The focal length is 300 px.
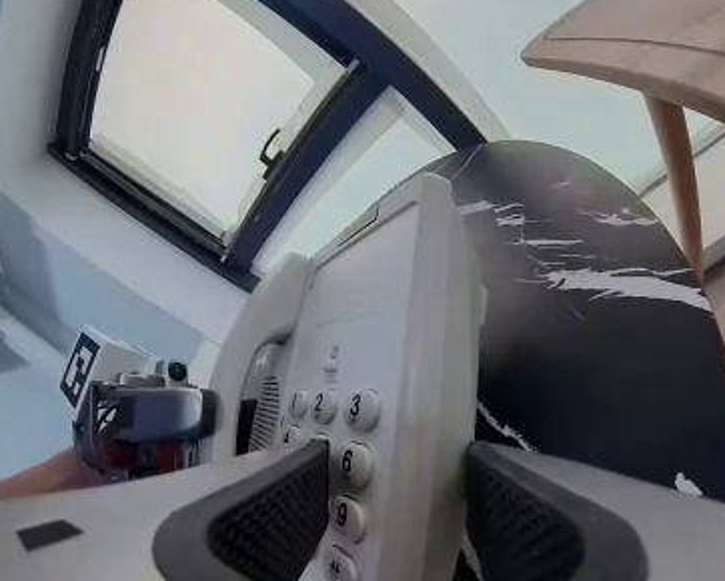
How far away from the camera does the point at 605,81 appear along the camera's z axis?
0.556 ft

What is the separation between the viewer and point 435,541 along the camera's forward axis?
75 millimetres

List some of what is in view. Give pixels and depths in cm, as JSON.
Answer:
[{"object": "telephone", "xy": [391, 375], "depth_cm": 9.1}]

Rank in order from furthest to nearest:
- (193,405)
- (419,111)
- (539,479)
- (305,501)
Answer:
(419,111) → (193,405) → (305,501) → (539,479)

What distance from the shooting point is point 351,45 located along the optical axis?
0.58 meters

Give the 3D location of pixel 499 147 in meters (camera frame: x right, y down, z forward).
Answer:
(0.138, -0.149, 0.277)

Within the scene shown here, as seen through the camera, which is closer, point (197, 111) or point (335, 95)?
point (335, 95)

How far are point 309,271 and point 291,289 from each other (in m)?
0.01

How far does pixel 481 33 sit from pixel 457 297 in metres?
0.85

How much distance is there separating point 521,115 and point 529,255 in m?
0.78

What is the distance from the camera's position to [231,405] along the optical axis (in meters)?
0.15

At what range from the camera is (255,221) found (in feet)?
3.31

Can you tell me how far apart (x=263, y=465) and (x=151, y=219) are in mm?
1255

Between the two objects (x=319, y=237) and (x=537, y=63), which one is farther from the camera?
(x=319, y=237)

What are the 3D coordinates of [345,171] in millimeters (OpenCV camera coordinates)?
(-55, -356, 881)

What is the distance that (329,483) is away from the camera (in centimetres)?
9.5

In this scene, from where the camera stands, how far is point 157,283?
3.112 feet

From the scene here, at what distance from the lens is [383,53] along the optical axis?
1.919 ft
